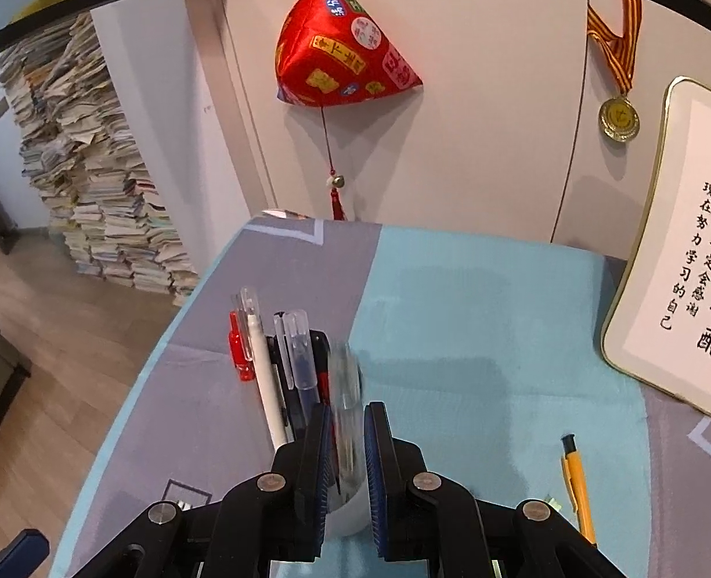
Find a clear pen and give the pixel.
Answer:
[347, 389]

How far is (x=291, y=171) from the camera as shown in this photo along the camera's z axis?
2.056 ft

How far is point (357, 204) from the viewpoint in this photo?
63.9 cm

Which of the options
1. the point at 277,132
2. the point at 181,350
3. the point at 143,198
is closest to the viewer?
the point at 181,350

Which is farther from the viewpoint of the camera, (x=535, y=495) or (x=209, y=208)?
(x=209, y=208)

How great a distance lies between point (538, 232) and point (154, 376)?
591mm

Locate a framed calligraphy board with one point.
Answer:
[710, 284]

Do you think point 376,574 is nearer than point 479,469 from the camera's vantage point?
Yes

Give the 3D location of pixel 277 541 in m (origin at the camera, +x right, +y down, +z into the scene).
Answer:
(-0.017, 0.054, 0.062)

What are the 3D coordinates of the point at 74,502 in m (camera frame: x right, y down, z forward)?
(-0.793, 0.575, 0.630)

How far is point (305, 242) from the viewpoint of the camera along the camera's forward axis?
1.258 feet

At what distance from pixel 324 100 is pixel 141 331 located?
1.00 m

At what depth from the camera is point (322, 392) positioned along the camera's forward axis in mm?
145

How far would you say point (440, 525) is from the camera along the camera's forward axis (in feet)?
0.20

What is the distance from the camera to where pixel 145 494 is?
20.1 cm

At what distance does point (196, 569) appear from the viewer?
0.06 m

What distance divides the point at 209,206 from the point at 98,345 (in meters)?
0.80

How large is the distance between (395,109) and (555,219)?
31.3cm

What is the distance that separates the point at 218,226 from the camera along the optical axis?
0.69 meters
